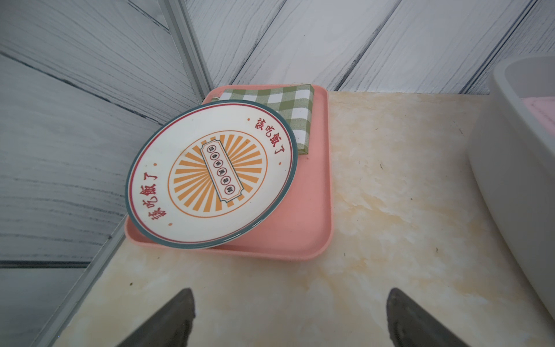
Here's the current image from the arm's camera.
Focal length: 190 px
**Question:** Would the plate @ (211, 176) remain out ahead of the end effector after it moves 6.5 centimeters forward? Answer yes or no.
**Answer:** yes

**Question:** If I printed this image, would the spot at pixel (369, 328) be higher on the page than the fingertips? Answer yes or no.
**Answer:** no

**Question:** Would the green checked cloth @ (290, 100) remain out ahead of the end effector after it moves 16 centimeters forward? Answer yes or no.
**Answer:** yes

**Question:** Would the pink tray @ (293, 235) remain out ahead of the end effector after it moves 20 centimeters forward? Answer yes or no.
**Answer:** no

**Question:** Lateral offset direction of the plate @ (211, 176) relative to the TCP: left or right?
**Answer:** left

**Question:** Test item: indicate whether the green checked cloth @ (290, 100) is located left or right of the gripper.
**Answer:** right

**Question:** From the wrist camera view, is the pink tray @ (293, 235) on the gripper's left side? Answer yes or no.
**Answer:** no

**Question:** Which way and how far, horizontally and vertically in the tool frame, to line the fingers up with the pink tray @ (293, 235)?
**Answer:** right by 1.1 centimeters / down by 4.6 centimeters

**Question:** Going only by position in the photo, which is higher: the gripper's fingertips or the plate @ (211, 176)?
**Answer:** the plate @ (211, 176)

